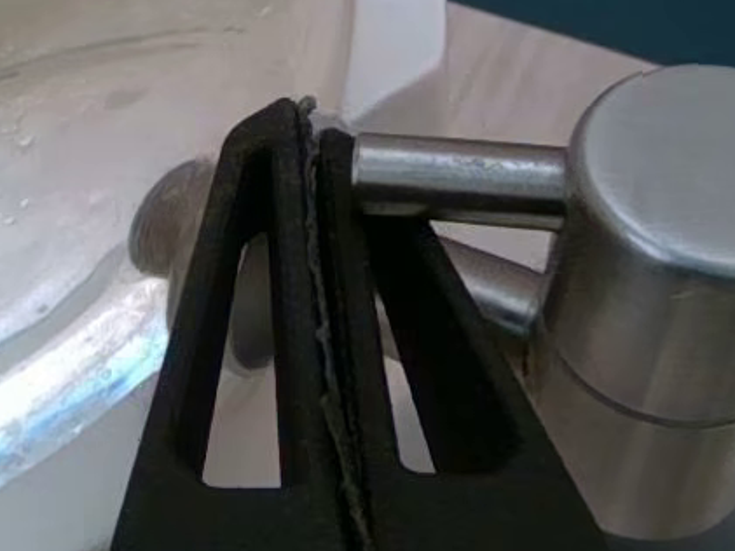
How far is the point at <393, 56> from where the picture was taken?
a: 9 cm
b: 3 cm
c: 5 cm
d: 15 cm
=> d
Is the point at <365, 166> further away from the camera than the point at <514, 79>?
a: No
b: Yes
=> a
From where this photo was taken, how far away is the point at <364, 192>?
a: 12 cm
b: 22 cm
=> a
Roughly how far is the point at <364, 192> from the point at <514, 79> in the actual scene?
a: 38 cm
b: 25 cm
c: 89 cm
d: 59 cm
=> a
